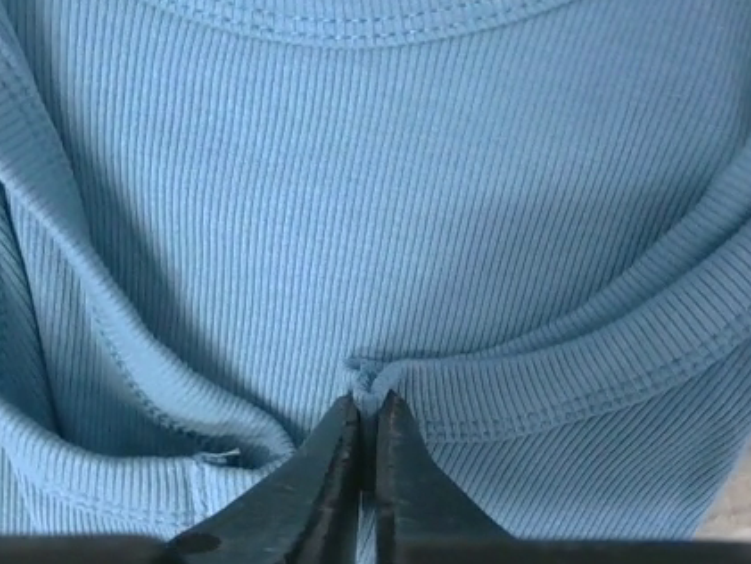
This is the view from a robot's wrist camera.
Input: Is the fabric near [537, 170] less than 28 mm from where the fingers end?
Output: no
